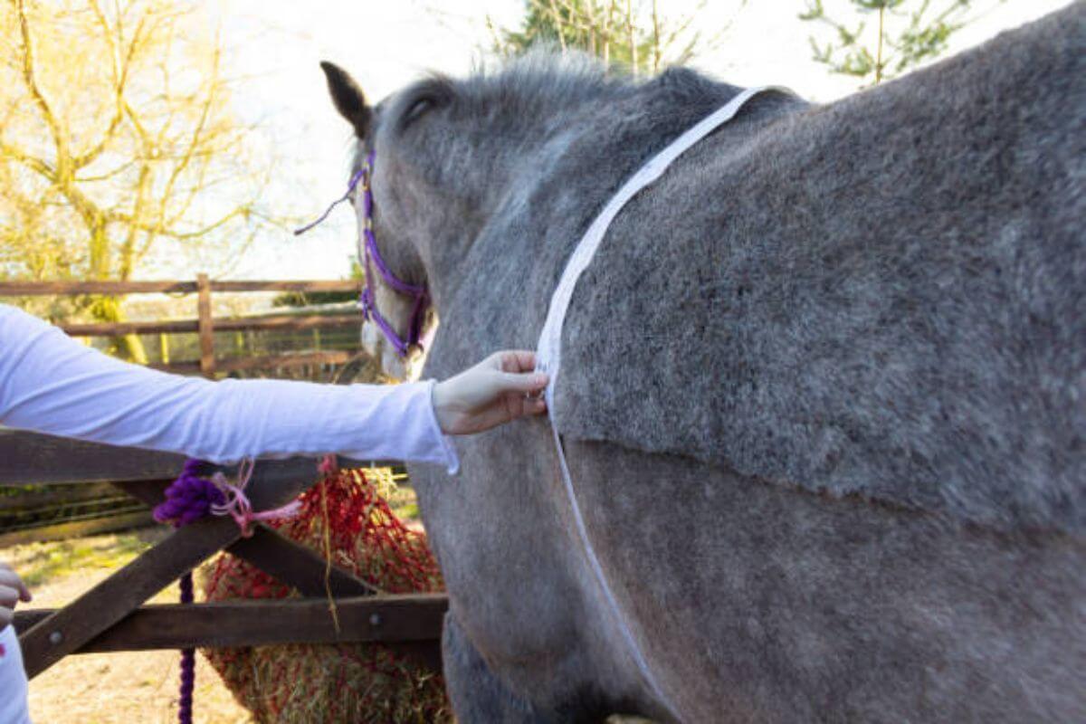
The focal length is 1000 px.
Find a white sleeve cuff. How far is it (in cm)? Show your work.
Position in the image: (441, 435)
Edges: (427, 382), (454, 474)
Size in the image = √((454 − 427)² + (474 − 382)²) = 96 px
Real size ≈ 11.3 cm
Distance from the camera = focal length × real size ÷ size in the image = 1000 × 11.3 ÷ 96 = 117.7 cm
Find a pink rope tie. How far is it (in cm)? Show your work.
Position in the image: (242, 501)
Edges: (211, 481), (292, 517)
Size in the image = √((292 − 211)² + (517 − 481)²) = 89 px
Real size ≈ 16.3 cm
Distance from the camera = focal length × real size ÷ size in the image = 1000 × 16.3 ÷ 89 = 183.1 cm
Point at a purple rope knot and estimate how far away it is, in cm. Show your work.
Position in the image: (189, 497)
Edges: (163, 522), (206, 463)
Size in the image = √((206 − 163)² + (522 − 463)²) = 73 px
Real size ≈ 13.4 cm
Distance from the camera = focal length × real size ÷ size in the image = 1000 × 13.4 ÷ 73 = 183.6 cm
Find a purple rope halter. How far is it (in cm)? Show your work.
Position in the image: (381, 266)
Edges: (351, 177), (409, 351)
Size in the image = √((409 − 351)² + (351 − 177)²) = 183 px
Real size ≈ 34.5 cm
Distance from the camera = focal length × real size ÷ size in the image = 1000 × 34.5 ÷ 183 = 188.5 cm
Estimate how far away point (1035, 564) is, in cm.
83.0
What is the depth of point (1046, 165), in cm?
83.7
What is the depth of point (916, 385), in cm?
87.0
